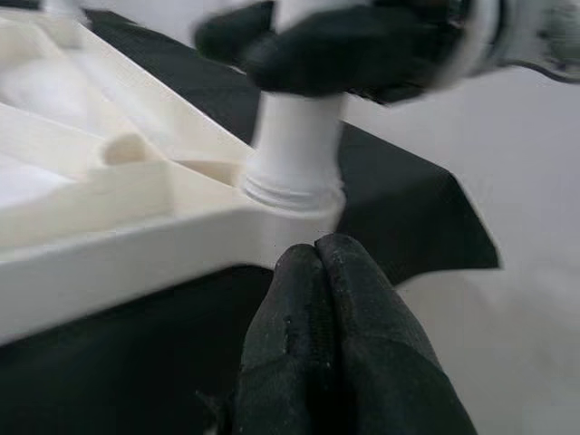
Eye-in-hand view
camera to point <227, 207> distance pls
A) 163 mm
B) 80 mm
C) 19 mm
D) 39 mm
A)
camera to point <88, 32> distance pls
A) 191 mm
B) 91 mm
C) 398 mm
C)
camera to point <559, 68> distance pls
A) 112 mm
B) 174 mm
B)
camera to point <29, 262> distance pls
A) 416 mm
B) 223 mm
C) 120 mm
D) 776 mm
C)
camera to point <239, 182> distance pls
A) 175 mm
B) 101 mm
A)
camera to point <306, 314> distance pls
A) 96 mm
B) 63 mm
B)
